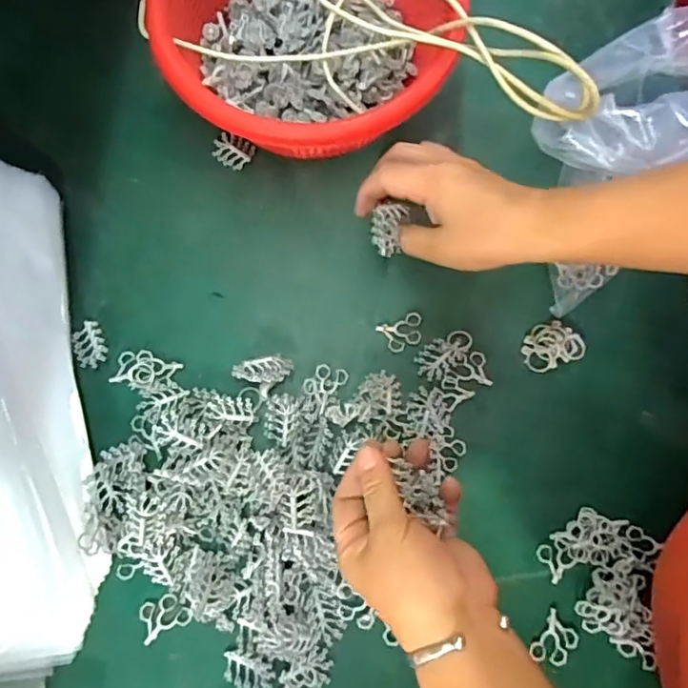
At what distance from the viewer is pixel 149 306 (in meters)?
0.43

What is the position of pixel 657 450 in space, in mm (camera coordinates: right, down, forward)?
(234, 80, 414)

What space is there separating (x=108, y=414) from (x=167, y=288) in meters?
0.11

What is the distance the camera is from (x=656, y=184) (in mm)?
317

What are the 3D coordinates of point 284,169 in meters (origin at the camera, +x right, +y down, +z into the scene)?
(-0.049, -0.145, 0.459)

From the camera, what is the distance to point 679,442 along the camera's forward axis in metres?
0.42

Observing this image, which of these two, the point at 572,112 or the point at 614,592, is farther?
the point at 614,592

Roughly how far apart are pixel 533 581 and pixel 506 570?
0.02 metres

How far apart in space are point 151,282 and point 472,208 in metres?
0.25

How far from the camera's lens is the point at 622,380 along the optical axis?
429 millimetres

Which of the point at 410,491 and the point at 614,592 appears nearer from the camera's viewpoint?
the point at 410,491

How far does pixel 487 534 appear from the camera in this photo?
400mm

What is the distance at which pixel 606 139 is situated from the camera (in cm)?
33.3

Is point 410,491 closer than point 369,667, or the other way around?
point 410,491

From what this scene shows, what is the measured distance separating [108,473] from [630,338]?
0.40 m

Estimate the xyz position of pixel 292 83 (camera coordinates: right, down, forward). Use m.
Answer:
(-0.042, -0.209, 0.443)

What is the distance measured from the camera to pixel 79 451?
39.9 centimetres

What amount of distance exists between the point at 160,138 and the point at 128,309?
6.09 inches

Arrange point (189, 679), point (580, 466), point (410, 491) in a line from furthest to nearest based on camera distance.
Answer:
point (580, 466) → point (189, 679) → point (410, 491)

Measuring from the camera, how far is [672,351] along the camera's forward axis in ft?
1.41

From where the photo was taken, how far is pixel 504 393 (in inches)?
16.53

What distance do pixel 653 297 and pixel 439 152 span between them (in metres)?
0.20

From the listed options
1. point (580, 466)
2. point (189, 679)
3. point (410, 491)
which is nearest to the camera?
point (410, 491)
